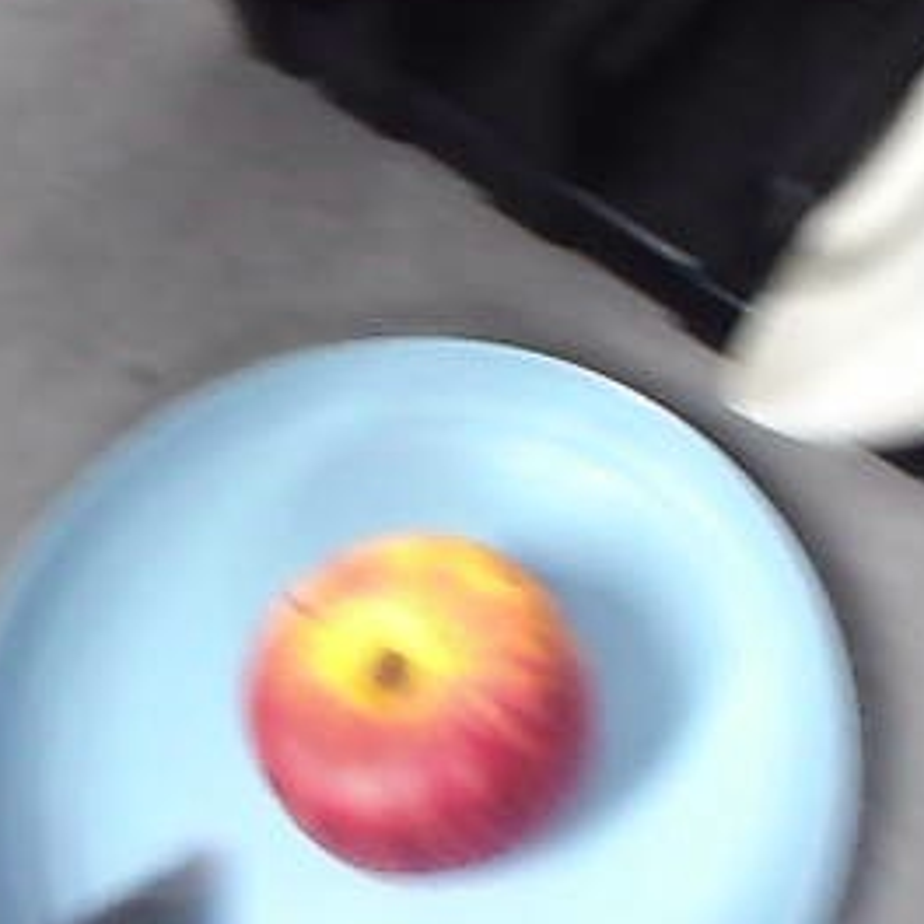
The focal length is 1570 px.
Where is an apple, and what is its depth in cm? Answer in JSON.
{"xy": [418, 677], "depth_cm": 30.5}
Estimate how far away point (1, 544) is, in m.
0.387
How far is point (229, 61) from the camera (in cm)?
42.4
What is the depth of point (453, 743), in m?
0.300
